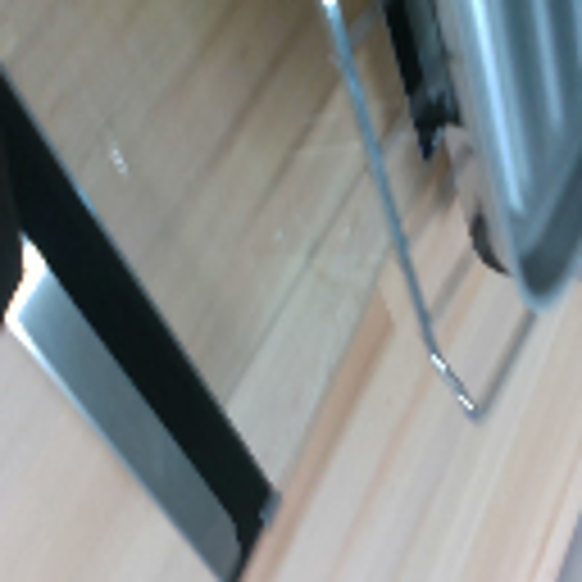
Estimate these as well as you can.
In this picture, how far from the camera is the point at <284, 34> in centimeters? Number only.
24.1
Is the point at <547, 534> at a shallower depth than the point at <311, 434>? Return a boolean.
False
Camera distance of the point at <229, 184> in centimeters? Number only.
23.3
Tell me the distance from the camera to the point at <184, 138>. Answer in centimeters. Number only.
21.7
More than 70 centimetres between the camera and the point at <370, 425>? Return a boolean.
False
